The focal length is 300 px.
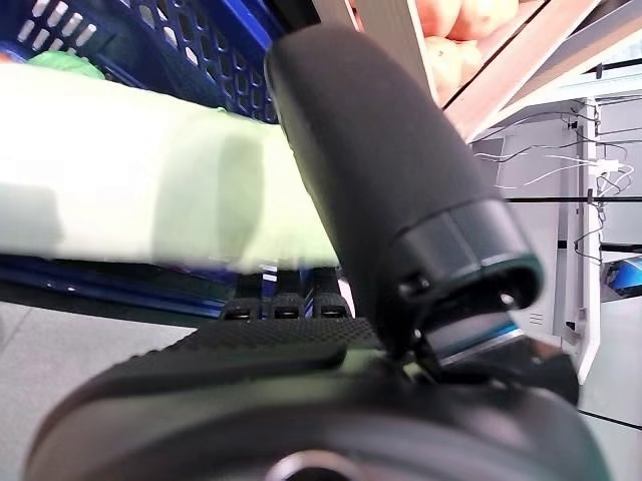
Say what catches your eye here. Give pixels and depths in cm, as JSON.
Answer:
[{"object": "cabbage", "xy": [140, 190], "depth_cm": 13.7}]

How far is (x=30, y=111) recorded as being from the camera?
124 mm

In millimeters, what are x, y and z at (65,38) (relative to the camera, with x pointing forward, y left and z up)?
(350, 290, 228)

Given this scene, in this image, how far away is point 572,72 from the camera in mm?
372

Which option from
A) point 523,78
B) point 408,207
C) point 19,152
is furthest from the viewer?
point 523,78

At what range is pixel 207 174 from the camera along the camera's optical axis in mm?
138

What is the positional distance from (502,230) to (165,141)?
0.14 metres

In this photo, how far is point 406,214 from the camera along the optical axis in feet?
0.18

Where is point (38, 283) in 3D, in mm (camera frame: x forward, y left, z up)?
(181, 166, -29)

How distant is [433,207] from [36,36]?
51.0cm

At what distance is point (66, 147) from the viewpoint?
12.9 centimetres

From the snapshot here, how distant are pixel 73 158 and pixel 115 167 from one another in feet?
0.05

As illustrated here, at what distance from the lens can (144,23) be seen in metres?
0.33

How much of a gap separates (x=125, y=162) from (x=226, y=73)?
292 mm

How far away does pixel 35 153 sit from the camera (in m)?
0.12

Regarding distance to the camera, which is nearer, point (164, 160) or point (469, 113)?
point (164, 160)

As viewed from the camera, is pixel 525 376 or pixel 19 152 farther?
pixel 19 152

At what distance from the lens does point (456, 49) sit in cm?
30.4
